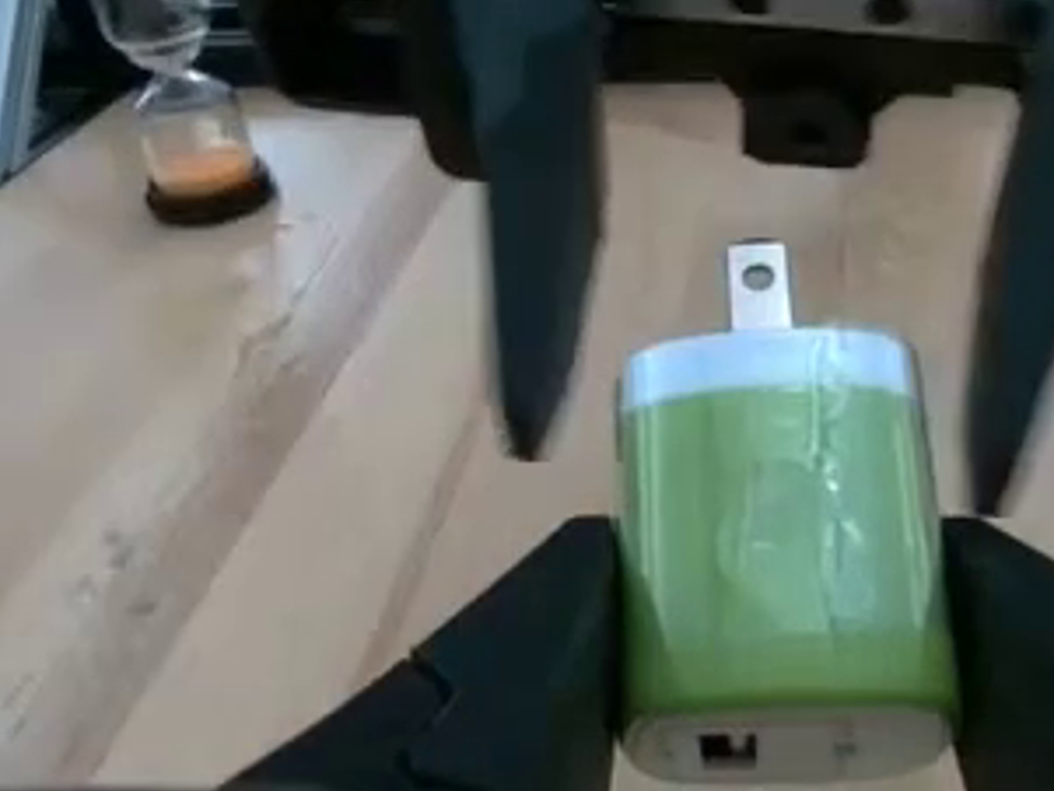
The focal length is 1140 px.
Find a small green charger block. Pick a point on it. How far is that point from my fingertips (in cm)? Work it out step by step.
Where the fingertips would meet: at (771, 565), depth: about 10.9 cm
Small green charger block: at (779, 519), depth: about 9.6 cm
Forward = object depth - fingertip depth = 9.6 - 10.9 = -1.3 cm
Right of the fingertips: about -0.1 cm
Down from the fingertips: about -0.6 cm
Total distance = sqrt(forward^2 + right^2 + down^2) = sqrt((-1.3)^2 + (-0.1)^2 + (-0.6)^2) = 1.4 cm
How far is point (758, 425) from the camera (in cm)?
10.0
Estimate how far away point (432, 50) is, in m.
0.15
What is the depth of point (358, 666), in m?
0.24
